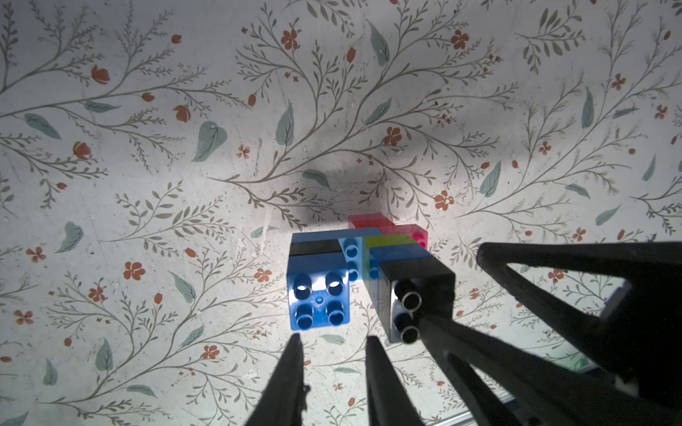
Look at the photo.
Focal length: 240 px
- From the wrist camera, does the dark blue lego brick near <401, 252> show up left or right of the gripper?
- Right
